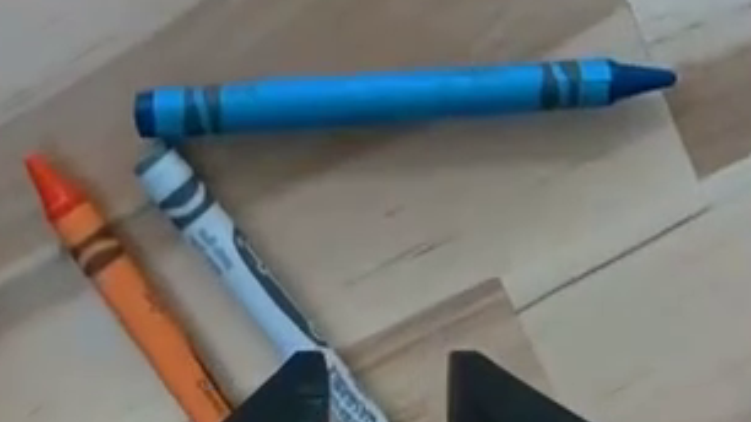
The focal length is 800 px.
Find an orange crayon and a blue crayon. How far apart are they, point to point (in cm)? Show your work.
Orange crayon: pixel (74, 214), depth ≈ 14.5 cm
Blue crayon: pixel (369, 99), depth ≈ 13.6 cm
Offset across the image ≈ 5.7 cm
Depth offset = 14.5 − 13.6 = 0.9 cm
Distance = √(offset across the image² + depth offset²) = √(5.7² + 0.9²) = 5.8 cm
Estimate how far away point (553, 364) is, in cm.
15.4
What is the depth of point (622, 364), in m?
0.154
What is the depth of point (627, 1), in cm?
13.6
